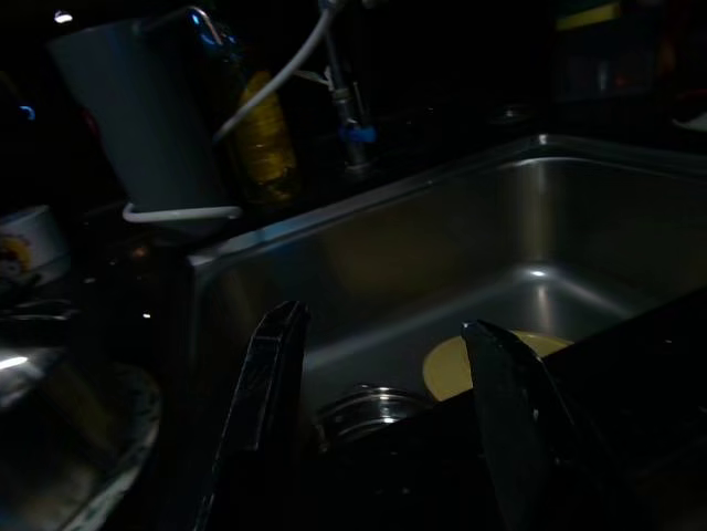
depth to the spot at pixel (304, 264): 55 cm
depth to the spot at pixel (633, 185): 48 cm
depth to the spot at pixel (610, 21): 59 cm
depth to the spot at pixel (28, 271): 51 cm
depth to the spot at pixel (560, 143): 58 cm
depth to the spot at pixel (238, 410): 7 cm
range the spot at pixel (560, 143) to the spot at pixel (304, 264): 37 cm
